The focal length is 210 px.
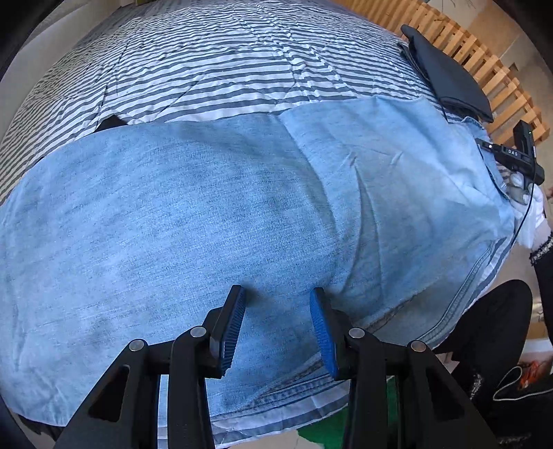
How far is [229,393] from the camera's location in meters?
0.123

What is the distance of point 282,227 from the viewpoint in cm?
14.6

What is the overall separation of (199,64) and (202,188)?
0.219 metres

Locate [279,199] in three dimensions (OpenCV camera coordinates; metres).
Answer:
(0.002, -0.027, 0.153)

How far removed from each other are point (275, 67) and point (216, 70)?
81 millimetres

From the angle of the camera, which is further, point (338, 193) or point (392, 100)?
point (392, 100)

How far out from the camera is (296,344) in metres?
0.138

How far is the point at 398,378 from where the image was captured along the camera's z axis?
0.197ft

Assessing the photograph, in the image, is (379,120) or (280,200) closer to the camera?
(280,200)

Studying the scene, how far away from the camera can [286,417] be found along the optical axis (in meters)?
0.128

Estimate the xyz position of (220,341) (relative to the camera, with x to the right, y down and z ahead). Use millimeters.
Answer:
(-22, 40, 73)

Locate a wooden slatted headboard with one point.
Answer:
(484, 58)

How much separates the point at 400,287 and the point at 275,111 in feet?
0.707

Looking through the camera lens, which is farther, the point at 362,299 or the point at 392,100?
the point at 392,100

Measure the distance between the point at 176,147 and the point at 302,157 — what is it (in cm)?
11.0

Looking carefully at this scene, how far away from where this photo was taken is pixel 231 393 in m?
0.123

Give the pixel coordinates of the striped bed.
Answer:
(242,51)

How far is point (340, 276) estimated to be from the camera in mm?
151

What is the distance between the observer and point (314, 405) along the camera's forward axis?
0.133 m
